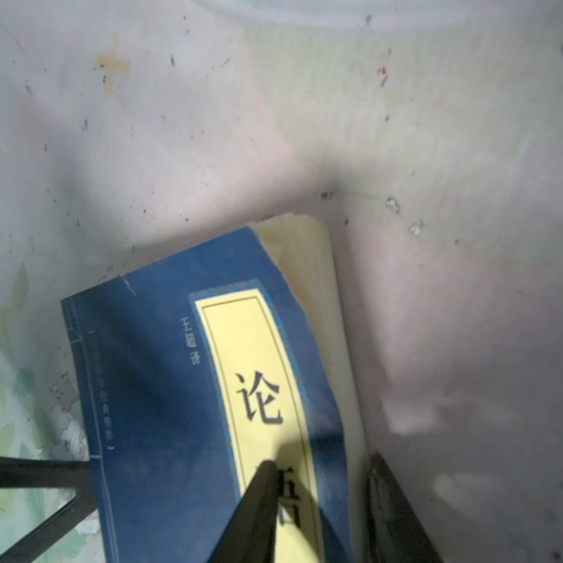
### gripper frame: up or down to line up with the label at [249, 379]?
up

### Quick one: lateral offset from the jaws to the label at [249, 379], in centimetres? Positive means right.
-1.9

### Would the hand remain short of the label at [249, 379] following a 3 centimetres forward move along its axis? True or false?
False.

